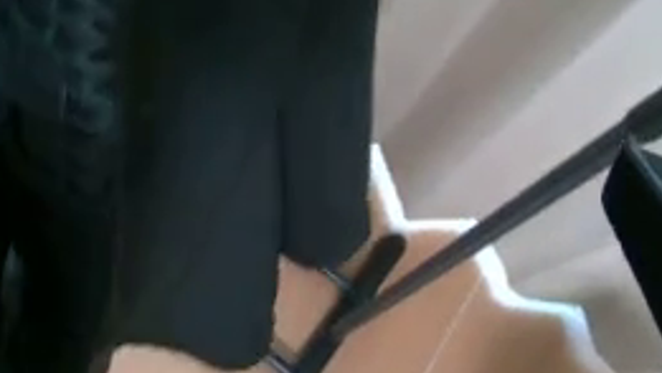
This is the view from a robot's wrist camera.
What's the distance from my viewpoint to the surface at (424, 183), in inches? About 47.2 inches.
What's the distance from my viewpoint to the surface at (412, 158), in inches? About 48.3 inches.
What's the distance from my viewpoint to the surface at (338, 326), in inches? About 41.5 inches.
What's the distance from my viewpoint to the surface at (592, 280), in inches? About 48.4 inches.
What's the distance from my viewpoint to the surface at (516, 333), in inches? About 48.6 inches.
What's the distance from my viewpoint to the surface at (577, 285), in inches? About 49.4 inches.
